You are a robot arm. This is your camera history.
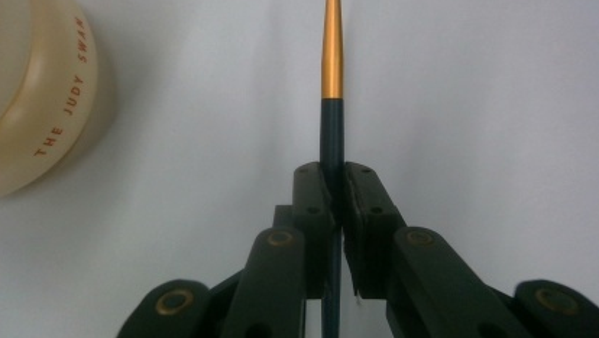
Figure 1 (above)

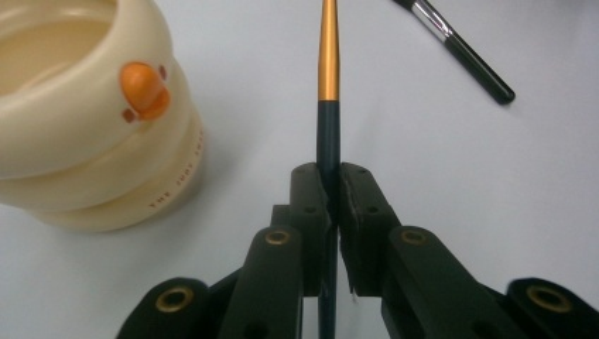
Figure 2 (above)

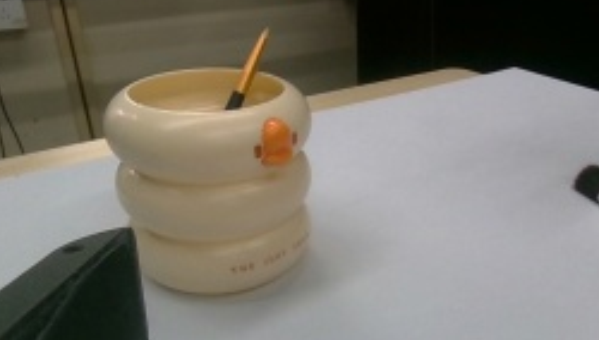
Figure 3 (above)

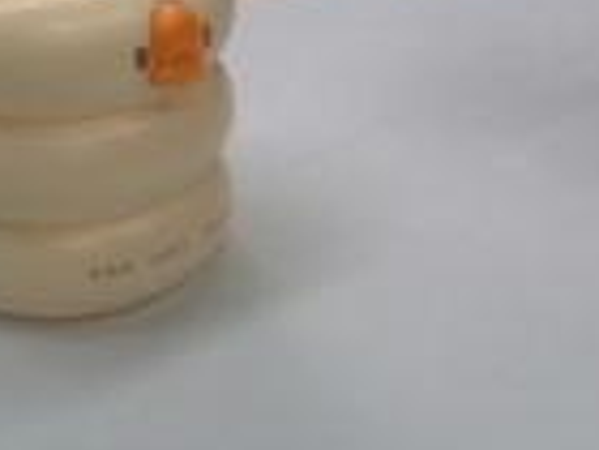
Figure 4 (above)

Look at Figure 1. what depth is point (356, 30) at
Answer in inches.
5.4 inches

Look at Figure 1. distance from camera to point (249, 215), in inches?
5.1 inches

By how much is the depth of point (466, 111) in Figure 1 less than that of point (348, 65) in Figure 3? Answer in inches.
72.3 inches

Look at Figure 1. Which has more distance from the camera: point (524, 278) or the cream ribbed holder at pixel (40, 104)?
point (524, 278)

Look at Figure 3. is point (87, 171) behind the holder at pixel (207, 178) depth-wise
yes

